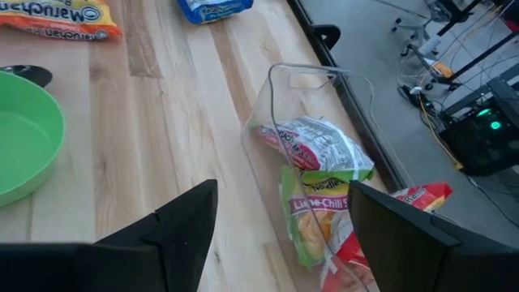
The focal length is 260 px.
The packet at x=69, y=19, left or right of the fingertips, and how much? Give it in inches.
Should be 9.2 in to the left.
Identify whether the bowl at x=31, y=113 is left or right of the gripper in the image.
Left for the bowl at x=31, y=113.
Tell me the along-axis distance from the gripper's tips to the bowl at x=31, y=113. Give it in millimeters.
142 mm ahead.
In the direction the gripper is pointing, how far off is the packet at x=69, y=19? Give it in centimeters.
24.2 cm in the pointing direction.
